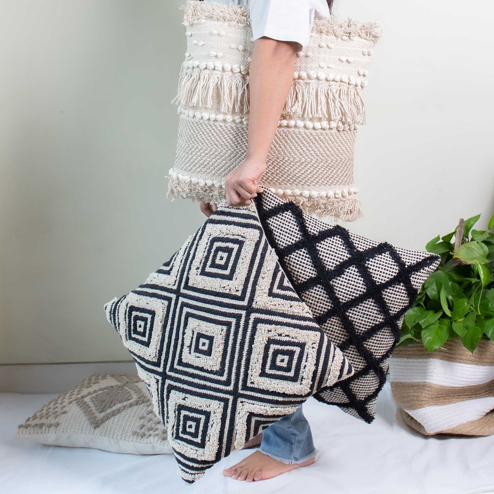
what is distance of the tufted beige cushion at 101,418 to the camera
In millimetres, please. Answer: The depth is 1618mm.
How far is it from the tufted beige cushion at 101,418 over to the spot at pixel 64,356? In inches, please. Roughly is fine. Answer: About 12in.
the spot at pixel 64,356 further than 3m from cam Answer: nope
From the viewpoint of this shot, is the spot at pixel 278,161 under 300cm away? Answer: yep
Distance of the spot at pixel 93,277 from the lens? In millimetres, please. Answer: It's 1822mm away.
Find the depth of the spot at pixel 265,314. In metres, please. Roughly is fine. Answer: About 1.13m from the camera.
